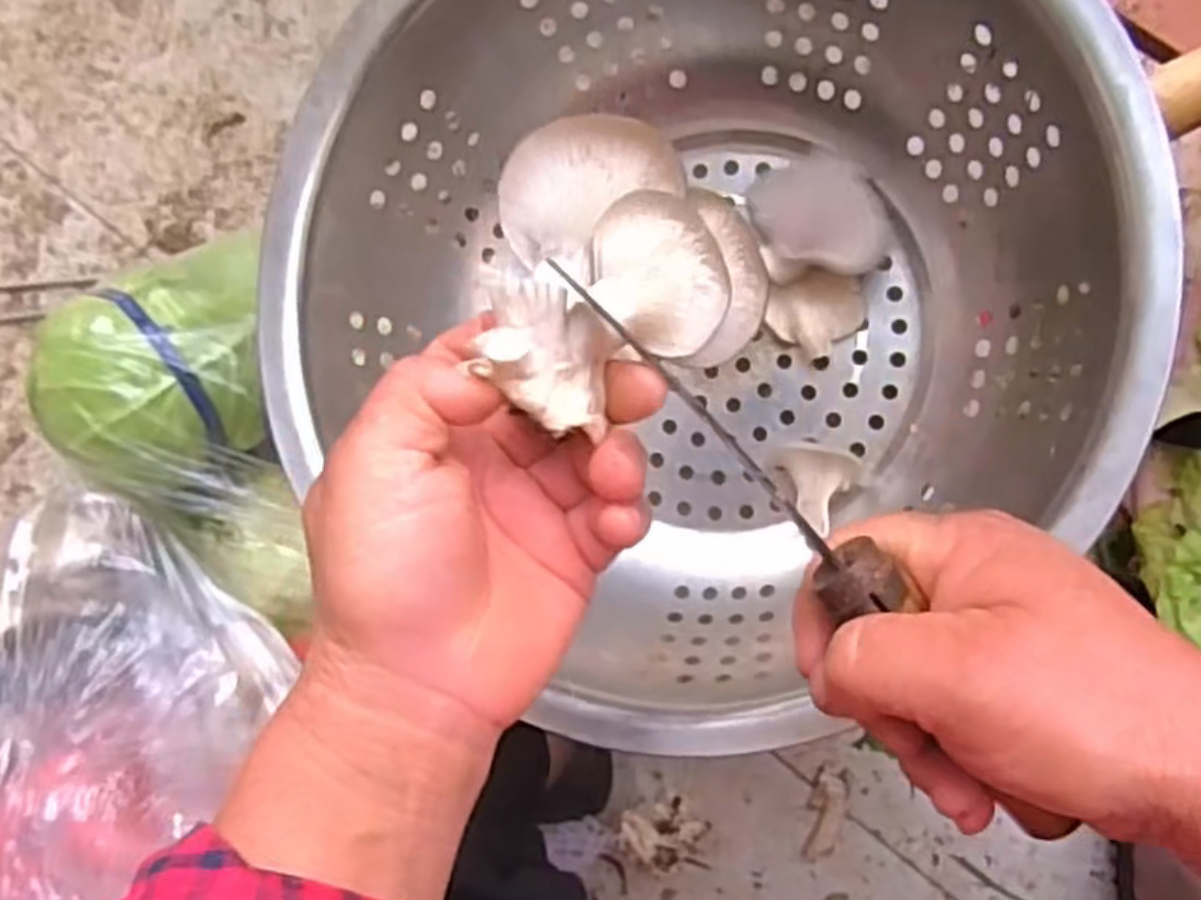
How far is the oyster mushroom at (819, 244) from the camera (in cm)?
47.7
